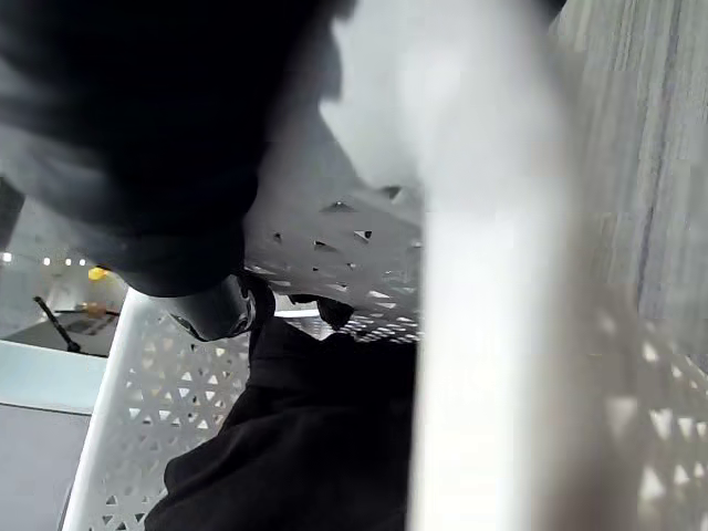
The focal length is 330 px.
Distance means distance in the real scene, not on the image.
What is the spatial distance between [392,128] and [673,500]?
11.2 centimetres

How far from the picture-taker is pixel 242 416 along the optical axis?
6.89 inches

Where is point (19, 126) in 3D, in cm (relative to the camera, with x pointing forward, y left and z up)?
(4.0, 4.0, 1.9)

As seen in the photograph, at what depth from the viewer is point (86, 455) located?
0.191 metres

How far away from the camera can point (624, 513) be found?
2.61 inches

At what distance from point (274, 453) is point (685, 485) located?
135mm

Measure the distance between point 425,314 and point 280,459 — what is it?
11.6 centimetres

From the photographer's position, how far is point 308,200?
2.82 inches

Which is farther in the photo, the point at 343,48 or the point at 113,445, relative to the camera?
the point at 113,445

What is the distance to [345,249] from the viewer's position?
3.24 inches

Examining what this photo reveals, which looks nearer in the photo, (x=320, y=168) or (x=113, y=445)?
(x=320, y=168)

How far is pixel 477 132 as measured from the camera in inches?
2.12

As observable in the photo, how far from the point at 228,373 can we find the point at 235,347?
17mm

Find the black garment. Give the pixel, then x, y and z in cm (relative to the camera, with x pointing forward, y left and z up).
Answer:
(300,444), at (14.6, 1.9, -7.3)

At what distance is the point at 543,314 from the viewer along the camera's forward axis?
0.173 ft

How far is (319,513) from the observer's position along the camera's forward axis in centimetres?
13.3

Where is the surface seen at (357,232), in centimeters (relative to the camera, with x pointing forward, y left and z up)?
(7.6, -0.3, 1.0)

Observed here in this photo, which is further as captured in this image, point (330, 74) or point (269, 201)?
point (269, 201)
